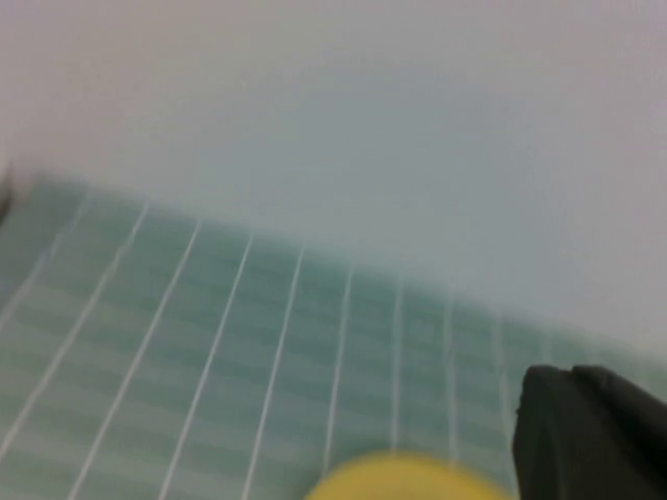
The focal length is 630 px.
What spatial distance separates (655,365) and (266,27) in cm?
42.7

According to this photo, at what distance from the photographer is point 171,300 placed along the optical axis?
470mm

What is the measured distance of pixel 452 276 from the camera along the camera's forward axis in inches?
22.16

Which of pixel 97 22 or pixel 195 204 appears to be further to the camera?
pixel 195 204

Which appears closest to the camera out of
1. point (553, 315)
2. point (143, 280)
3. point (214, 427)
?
point (214, 427)

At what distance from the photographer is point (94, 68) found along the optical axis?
1.512 feet

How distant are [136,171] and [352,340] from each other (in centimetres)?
23.1

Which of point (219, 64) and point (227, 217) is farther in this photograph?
point (227, 217)

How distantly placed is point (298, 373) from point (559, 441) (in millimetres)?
370

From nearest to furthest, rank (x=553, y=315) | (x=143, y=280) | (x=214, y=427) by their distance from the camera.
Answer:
(x=214, y=427) < (x=143, y=280) < (x=553, y=315)

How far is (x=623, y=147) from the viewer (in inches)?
17.61

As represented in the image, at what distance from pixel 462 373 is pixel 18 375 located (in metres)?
0.311

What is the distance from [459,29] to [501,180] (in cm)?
13.0

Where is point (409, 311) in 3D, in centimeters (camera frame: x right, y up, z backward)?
(6.8, -4.4, -52.4)

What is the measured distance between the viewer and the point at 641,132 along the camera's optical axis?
0.437 metres

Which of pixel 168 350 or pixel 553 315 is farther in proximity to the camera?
pixel 553 315

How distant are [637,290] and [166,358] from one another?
0.399m

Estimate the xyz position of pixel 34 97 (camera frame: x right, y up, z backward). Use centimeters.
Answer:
(-22.3, 12.4, -48.7)

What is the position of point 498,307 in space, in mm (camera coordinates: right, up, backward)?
(151, -43, -557)

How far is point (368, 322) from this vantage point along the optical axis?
0.503 metres

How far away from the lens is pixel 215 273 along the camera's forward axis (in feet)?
1.641

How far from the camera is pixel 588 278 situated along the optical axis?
1.802ft

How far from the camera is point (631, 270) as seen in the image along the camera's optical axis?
0.535 metres
